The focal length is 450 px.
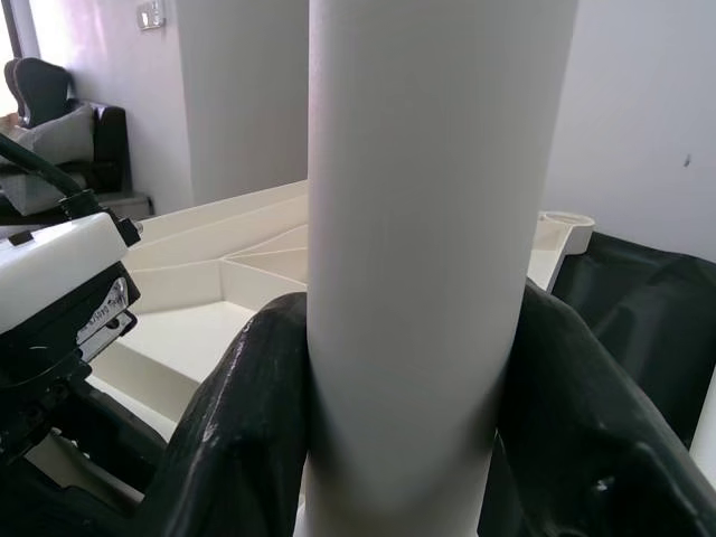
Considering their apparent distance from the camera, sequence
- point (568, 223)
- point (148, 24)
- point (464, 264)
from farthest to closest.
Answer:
point (148, 24)
point (568, 223)
point (464, 264)

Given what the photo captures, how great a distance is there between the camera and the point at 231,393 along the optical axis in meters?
0.058

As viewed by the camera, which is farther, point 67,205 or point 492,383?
point 67,205

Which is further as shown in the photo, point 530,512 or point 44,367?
point 44,367

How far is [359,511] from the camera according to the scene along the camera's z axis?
0.236ft

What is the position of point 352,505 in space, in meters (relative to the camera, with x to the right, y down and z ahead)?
(-0.001, 0.039, 0.072)

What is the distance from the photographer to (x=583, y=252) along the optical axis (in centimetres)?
48.0

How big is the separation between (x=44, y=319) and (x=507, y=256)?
0.364 feet

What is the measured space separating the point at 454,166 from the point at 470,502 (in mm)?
56

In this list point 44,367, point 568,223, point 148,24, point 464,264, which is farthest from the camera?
point 148,24

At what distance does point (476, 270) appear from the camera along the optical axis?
0.060 metres

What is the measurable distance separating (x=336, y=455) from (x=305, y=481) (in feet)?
0.049

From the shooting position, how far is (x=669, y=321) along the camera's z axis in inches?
13.04

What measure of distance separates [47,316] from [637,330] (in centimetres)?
33.7

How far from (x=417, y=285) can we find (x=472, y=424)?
0.084 feet

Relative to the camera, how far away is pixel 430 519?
0.238 feet

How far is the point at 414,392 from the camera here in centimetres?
6.4

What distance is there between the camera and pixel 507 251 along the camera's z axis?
0.062 meters

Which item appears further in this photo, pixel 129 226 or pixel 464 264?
pixel 129 226

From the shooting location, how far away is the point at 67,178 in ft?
0.428

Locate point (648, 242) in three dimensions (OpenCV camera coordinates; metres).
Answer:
(0.335, -0.025, 0.518)

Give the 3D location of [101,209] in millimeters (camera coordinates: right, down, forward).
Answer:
(-74, -15, 129)

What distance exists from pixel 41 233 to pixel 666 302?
16.48 inches
